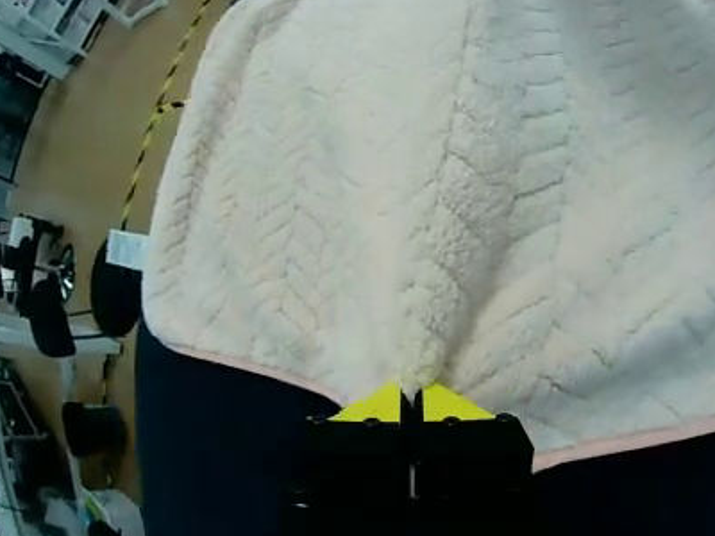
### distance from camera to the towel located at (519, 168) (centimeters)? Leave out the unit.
14.0

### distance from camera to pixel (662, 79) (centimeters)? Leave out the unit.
12.5

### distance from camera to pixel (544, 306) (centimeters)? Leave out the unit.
13.0

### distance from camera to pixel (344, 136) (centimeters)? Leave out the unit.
19.0

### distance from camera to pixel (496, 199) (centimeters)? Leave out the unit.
13.8

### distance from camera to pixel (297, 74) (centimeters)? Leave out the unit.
23.7

